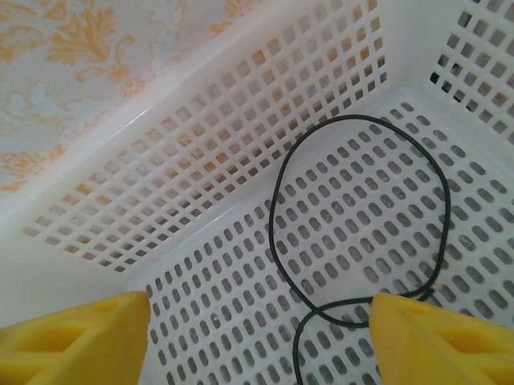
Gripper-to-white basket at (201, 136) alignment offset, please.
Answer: 4 cm left, 2 cm up
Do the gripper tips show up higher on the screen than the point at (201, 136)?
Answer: no
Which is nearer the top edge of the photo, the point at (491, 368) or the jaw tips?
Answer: the jaw tips
